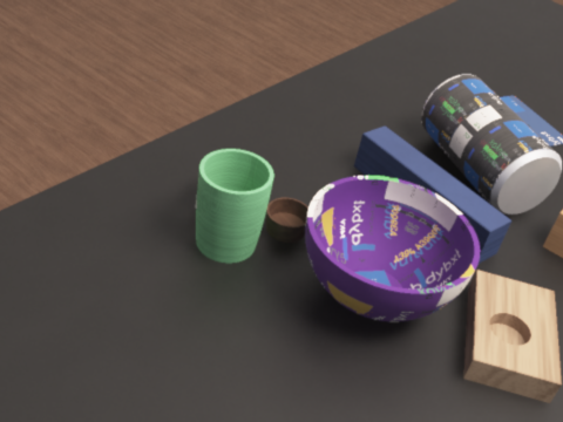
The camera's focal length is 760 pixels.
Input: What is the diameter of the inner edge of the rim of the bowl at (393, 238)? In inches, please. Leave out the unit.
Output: 4
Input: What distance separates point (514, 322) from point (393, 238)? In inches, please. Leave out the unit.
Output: 4
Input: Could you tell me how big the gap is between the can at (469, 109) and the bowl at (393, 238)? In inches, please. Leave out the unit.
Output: 3
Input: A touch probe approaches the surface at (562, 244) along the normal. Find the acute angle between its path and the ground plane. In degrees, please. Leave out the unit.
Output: 0
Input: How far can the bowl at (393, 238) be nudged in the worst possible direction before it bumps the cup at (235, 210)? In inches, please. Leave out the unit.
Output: 1
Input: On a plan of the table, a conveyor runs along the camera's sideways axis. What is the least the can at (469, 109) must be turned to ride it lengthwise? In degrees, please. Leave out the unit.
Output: 69
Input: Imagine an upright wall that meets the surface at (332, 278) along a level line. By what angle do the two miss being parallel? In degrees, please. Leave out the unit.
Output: 10
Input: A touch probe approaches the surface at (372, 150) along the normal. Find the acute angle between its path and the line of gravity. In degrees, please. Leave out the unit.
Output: 89
